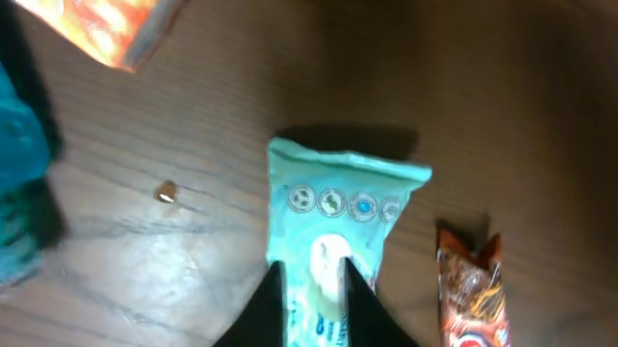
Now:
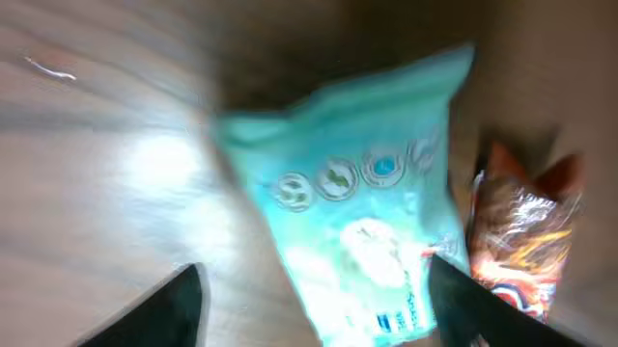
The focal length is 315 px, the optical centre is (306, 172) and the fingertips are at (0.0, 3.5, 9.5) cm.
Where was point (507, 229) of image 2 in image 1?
[460, 289]
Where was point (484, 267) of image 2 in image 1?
[452, 318]
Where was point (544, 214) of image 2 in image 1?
[479, 277]
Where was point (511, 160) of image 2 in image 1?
[454, 240]
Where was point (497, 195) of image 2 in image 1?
[450, 264]
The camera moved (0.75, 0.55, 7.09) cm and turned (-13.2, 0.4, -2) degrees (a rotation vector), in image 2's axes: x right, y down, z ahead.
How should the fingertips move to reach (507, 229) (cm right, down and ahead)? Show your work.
Match in image 1: (460, 289)
Lens distortion: small
With the camera's turn undone = (460, 289) rotated by (13.2, -0.4, 2) degrees = (446, 216)
Shift in x = 446 - 507 = -61 px
Pixels from centre = 446 - 306 = 140 px
Depth = (focal length × move right - pixels from centre × move ahead) / shift = (315 × 0.75 - 140 × 7.09) / (-61) = (236.25 - 992.6) / (-61) = -756.35 / (-61) = 12.4 cm
Right of the camera = (x - centre x) × depth / focal length = (507 - 306) × 12.4 / 315 = 7.9 cm
Down from the camera = (y - centre y) × depth / focal length = (229 - 172) × 12.4 / 315 = 2.2 cm
Offset = (right, down, depth) - fingertips = (7.9, 2.2, 12.4) - (0.0, 3.5, 9.5) = (7.9, -1.3, 2.9) cm
Would the fingertips close on that exact spot? no
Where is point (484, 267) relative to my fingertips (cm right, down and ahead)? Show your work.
Match in image 1: (452, 318)
Lens distortion: small
With the camera's turn undone = (452, 318) rotated by (13.2, -0.4, 2) degrees = (435, 241)
Shift in x = 435 - 484 = -49 px
Pixels from centre = 435 - 306 = 129 px
Depth = (focal length × move right - pixels from centre × move ahead) / shift = (315 × 0.75 - 129 × 7.09) / (-49) = (236.25 - 914.61) / (-49) = -678.36 / (-49) = 13.8 cm
Right of the camera ≈ 7.9 cm
Down from the camera ≈ 4.3 cm
Offset = (right, down, depth) - fingertips = (7.9, 4.3, 13.8) - (0.0, 3.5, 9.5) = (7.9, 0.8, 4.3) cm
Would the fingertips close on that exact spot? no
